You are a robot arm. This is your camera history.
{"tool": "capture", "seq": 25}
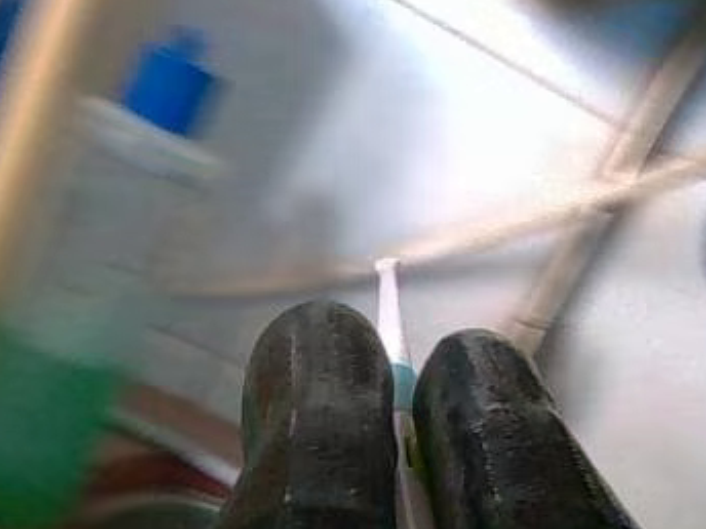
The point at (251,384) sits 0.087 meters from the camera.
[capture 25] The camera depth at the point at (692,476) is 0.578 meters.
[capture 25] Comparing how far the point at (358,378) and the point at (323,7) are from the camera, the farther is the point at (323,7).
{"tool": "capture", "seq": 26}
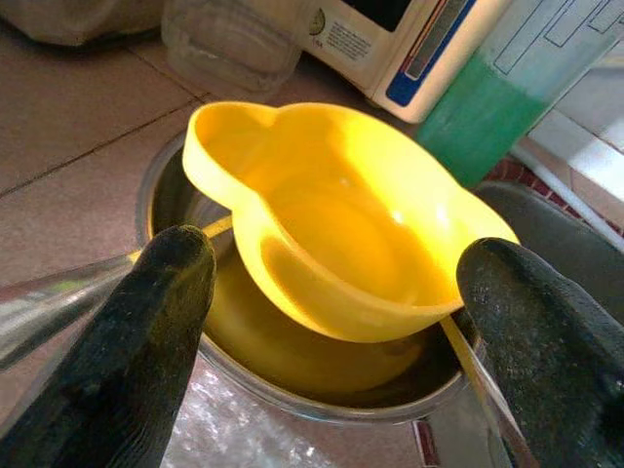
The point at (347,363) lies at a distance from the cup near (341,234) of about 0.066 meters.
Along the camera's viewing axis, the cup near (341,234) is 0.200 meters out.
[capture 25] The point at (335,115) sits 0.490 meters from the camera.
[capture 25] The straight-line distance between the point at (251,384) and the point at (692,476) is 0.568 meters.
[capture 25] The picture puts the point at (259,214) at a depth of 0.495 meters.
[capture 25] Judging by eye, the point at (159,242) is 0.305 meters from the camera.
